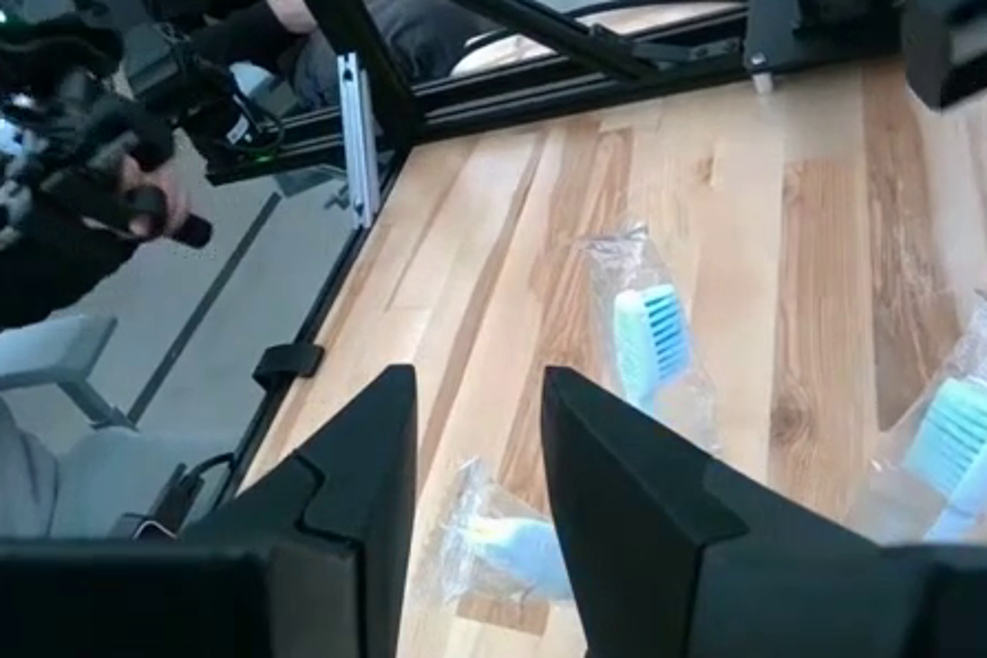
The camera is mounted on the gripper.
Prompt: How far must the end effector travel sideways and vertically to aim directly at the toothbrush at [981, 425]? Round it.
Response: 4 in right, then 1 in down

